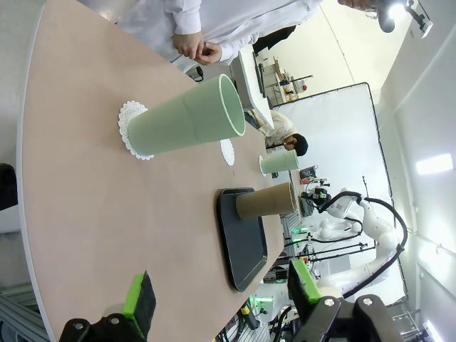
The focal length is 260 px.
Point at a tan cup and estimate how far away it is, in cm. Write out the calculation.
Position in the image: (276, 199)
Edges: (262, 189), (268, 214)
Size in pixels = √((268 − 262)² + (214 − 189)²) = 26 px
Real size ≈ 6.9 cm
Depth = focal length × real size / size in pixels = 260 × 6.9 / 26 = 69.0 cm
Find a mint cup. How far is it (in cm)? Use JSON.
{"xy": [206, 114], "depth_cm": 30.7}
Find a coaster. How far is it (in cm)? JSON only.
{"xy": [132, 108], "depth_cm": 38.2}
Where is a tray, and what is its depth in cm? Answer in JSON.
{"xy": [243, 234], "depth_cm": 71.1}
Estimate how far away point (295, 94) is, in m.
4.48
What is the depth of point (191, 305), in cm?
41.4
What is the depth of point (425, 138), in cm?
242.5
